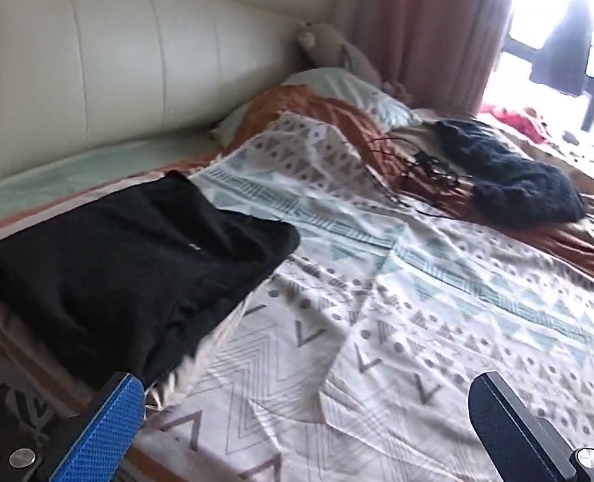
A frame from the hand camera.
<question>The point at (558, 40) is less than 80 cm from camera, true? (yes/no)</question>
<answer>No.</answer>
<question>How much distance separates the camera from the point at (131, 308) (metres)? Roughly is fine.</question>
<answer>0.30</answer>
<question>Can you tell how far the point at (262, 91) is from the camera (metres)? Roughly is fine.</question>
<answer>1.18</answer>
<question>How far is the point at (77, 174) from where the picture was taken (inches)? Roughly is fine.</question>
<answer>26</answer>
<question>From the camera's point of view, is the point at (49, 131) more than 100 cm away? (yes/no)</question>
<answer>No.</answer>
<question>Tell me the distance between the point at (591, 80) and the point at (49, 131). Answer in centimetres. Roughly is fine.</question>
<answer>274</answer>
